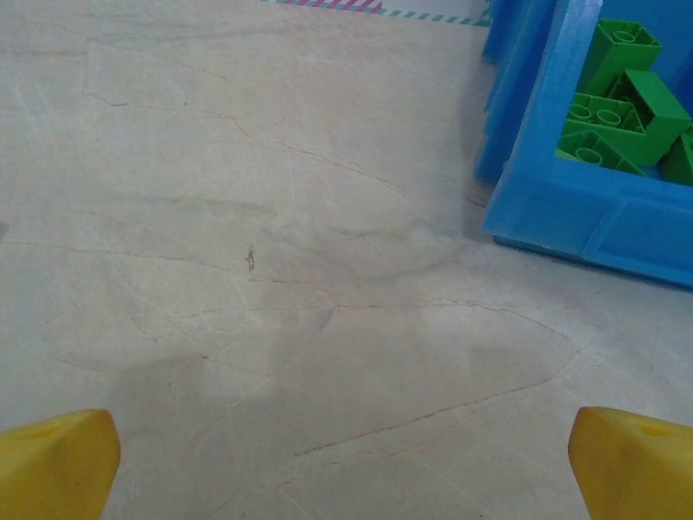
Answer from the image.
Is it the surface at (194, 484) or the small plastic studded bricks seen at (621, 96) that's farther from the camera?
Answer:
small plastic studded bricks seen at (621, 96)
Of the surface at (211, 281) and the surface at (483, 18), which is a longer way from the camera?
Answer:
surface at (483, 18)
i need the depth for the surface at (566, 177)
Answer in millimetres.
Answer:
158
